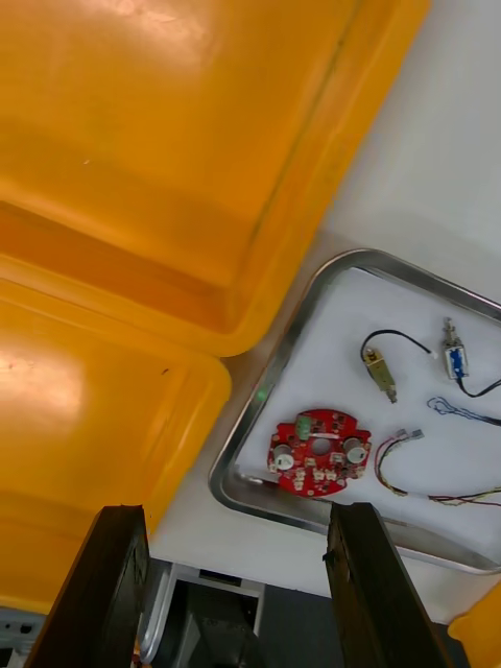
the board at (318, 467) width (real) ... 0.086 metres
distance from camera to the board at (318, 467) ... 0.372 metres
